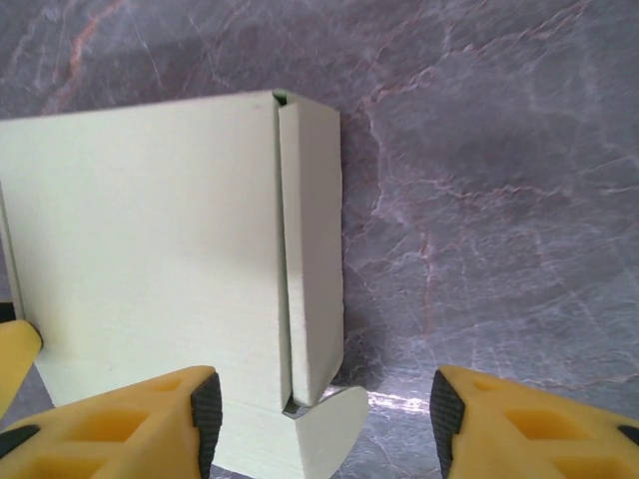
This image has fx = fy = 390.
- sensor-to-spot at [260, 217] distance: 5 in.
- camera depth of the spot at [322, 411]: 5 in.
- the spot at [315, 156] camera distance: 5 in.
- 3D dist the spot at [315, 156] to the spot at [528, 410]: 4 in.
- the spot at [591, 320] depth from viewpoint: 5 in.
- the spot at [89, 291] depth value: 6 in.
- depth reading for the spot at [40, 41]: 8 in.
